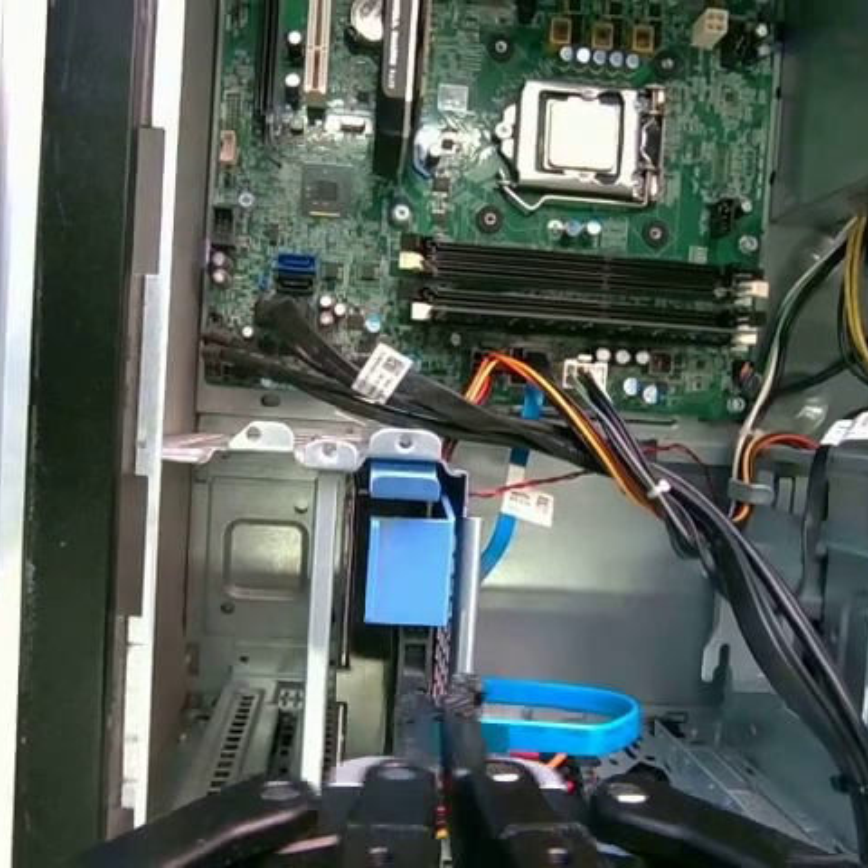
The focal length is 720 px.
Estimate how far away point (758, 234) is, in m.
0.319
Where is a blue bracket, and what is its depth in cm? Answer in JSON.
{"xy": [413, 550], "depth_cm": 17.3}
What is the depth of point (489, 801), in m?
0.112
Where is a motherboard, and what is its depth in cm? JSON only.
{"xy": [528, 179], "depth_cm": 30.7}
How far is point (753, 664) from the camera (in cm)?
28.2
